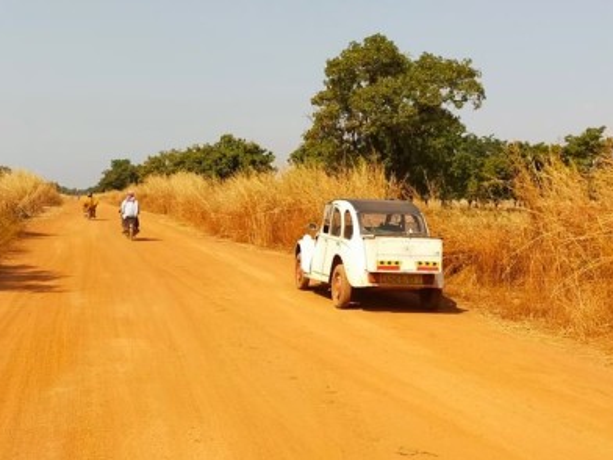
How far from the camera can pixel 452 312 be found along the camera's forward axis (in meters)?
12.0

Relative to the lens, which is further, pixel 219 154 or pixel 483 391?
pixel 219 154

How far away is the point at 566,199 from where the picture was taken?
1159 centimetres

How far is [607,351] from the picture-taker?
357 inches

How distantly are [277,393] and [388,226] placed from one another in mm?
6608

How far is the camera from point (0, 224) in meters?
23.6

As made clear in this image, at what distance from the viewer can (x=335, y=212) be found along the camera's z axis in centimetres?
1328

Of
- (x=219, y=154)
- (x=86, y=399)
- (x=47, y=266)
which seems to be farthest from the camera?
(x=219, y=154)

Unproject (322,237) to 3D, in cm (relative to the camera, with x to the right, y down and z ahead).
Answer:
(30, 13, 1340)

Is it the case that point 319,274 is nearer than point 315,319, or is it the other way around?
point 315,319

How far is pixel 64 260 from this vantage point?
59.7ft

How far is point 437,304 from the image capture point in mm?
12201

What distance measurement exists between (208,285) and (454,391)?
25.8 ft

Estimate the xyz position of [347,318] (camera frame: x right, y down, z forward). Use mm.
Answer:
(630, 1362, 10979)

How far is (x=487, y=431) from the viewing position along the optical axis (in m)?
5.73

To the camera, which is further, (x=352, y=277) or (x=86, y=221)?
(x=86, y=221)

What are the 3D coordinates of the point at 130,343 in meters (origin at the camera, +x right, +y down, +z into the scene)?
(-2.15, 1.39, 8.50)

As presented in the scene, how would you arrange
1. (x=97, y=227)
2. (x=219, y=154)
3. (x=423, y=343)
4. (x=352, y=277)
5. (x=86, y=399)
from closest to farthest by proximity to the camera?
(x=86, y=399), (x=423, y=343), (x=352, y=277), (x=97, y=227), (x=219, y=154)

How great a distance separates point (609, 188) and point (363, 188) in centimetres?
950

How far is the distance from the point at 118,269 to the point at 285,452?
1214cm

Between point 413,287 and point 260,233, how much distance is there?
43.2ft

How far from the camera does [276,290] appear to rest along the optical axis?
1374 cm

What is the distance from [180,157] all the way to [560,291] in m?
66.3
